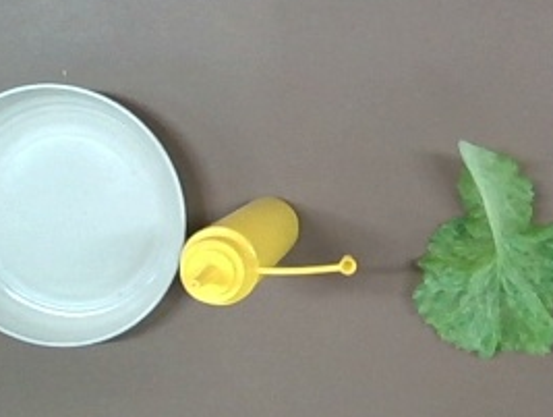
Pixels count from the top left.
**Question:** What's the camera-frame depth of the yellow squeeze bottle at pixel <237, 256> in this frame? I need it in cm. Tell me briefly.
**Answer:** Looks like 47.9 cm.

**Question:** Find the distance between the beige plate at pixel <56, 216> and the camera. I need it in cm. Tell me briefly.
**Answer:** 65.7 cm from the camera.

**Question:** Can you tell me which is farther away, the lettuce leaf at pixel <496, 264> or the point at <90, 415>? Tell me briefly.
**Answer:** The point at <90, 415> is the more distant one.

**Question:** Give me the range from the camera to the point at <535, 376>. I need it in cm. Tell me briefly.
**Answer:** It's roughly 60.5 cm from the lens.

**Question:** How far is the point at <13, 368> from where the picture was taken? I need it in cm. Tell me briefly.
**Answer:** Roughly 69.1 cm from the viewpoint.

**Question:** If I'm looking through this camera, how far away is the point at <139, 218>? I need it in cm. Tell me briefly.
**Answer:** 64.3 cm, roughly.

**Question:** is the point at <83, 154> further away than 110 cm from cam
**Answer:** no

